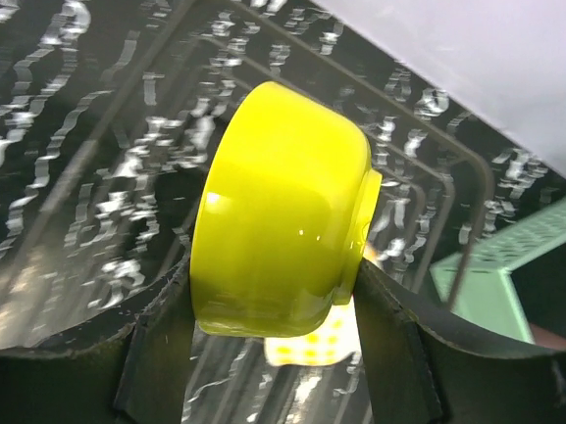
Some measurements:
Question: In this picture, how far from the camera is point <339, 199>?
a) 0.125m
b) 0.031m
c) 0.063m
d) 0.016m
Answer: a

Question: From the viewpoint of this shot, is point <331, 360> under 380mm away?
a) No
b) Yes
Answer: b

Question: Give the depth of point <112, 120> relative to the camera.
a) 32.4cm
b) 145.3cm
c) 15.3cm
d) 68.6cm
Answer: a

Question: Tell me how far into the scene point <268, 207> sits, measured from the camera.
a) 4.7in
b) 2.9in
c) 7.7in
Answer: a

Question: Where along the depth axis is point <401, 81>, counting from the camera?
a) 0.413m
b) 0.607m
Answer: a

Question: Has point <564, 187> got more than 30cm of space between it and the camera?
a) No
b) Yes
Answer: b

